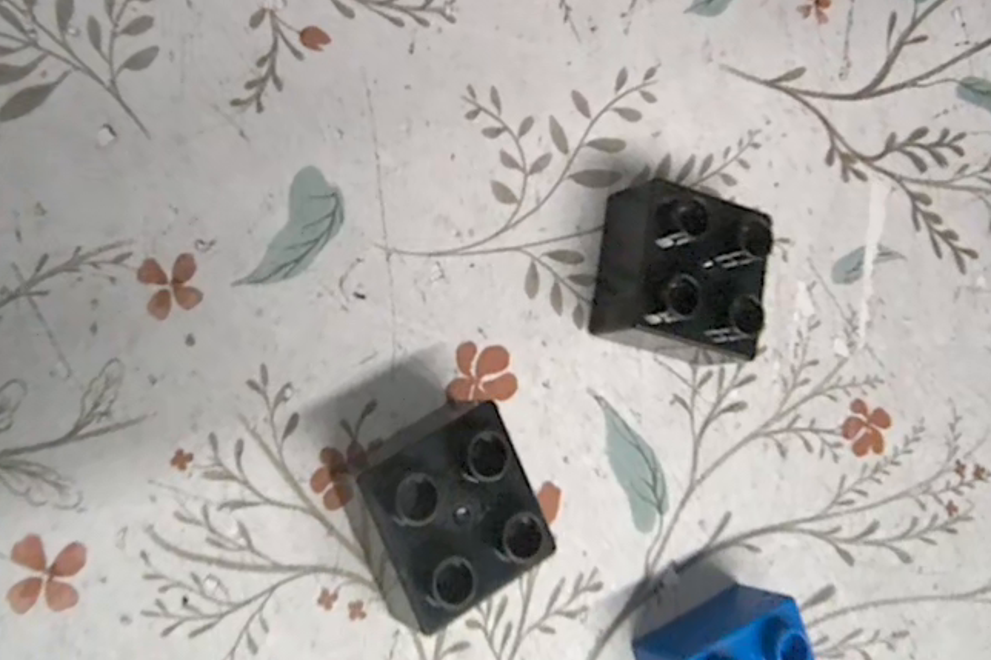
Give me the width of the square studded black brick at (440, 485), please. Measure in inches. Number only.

1.2

